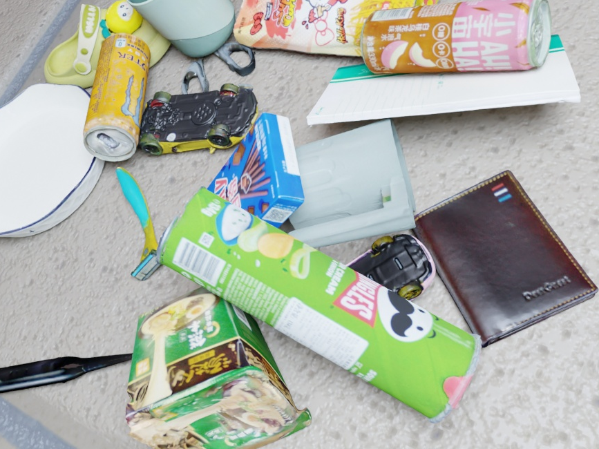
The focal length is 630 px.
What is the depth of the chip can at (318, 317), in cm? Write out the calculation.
Edges: (172, 224), (468, 385)
Actual size across the view ≈ 25.1 cm
Size in the image = √((468 - 172)² + (385 - 224)²) = 337 px
Distance from the camera = focal length · actual size / size in the image = 630 · 25.1 / 337 = 46.9 cm
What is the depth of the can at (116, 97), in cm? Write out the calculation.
Edges: (126, 33), (107, 161)
Actual size across the view ≈ 14.2 cm
Size in the image = √((126 - 107)² + (161 - 33)²) = 129 px
Distance from the camera = focal length · actual size / size in the image = 630 · 14.2 / 129 = 69.3 cm
